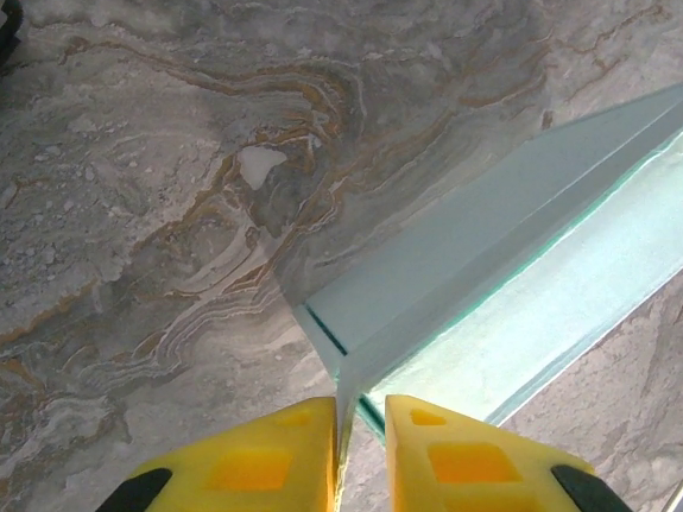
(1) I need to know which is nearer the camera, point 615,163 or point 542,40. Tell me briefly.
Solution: Point 615,163.
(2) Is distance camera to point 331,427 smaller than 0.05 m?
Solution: No.
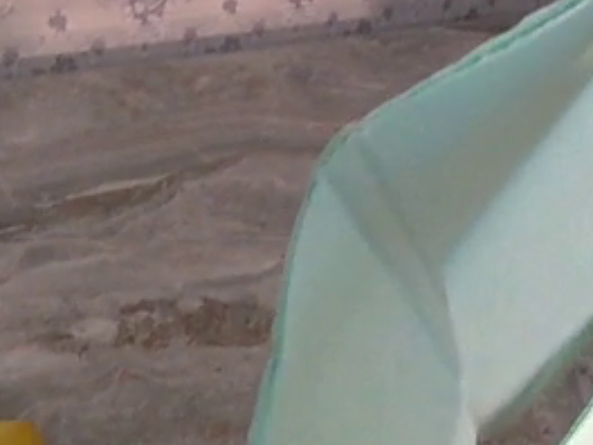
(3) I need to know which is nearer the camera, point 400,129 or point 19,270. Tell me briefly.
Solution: Point 400,129.
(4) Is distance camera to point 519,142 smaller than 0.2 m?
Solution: Yes.
